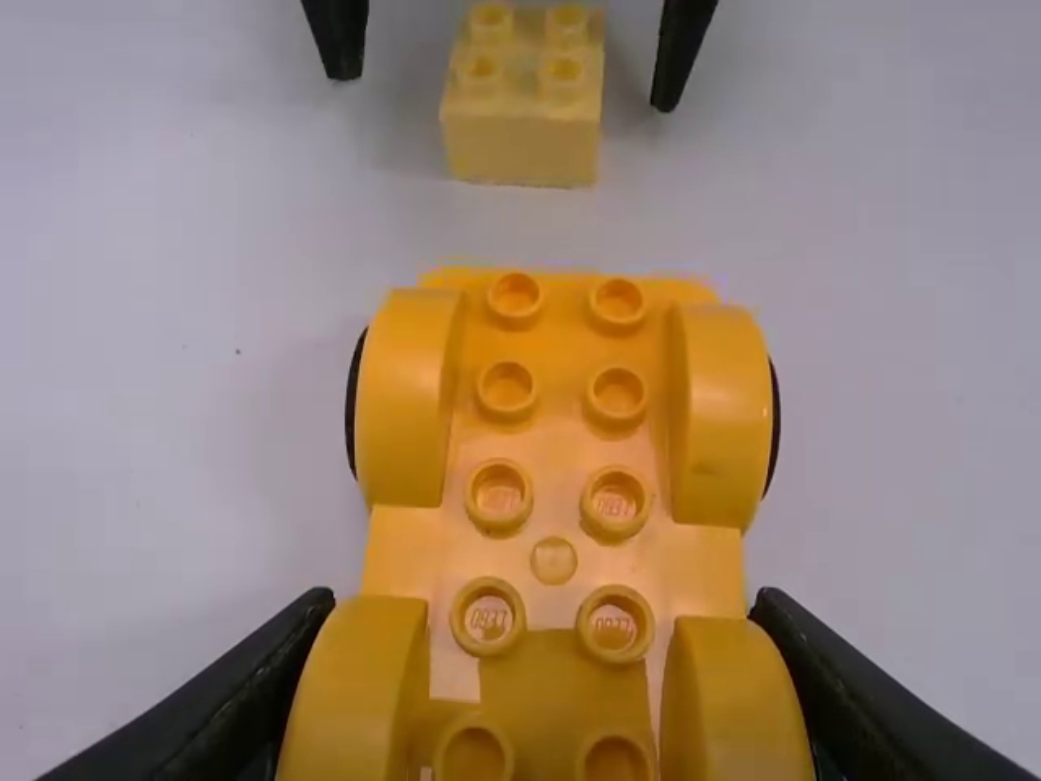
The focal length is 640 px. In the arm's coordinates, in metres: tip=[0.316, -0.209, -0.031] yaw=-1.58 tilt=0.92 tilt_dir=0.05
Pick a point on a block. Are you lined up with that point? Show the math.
Block: at (521, 139)
Where the gripper would land if lowered vertically: (537, 627)
Offset right in the picture ≈ -0.002 m
Offset up in the picture ≈ 0.092 m
Picture right, in the arm's axes = (cos(yaw), sin(yaw)) = (cos(-1.58), sin(-1.58)) = (-0.009, -1.000)
Picture up, in the arm's axes = (-sin(yaw), cos(yaw)) = (1.000, -0.009)
Move = offset right × picture right + offset up × picture up = -0.002 × (-0.009, -1.000) + 0.092 × (1.000, -0.009) = (0.092, 0.001) m
New position = tip + move = (0.316, -0.209) + (0.092, 0.001) = (0.408, -0.208) m
Distance to move = √(0.092² + 0.001²) = 0.092 m
Lined up (within 0.02 m)? 0.092 ≥ 0.02, so no
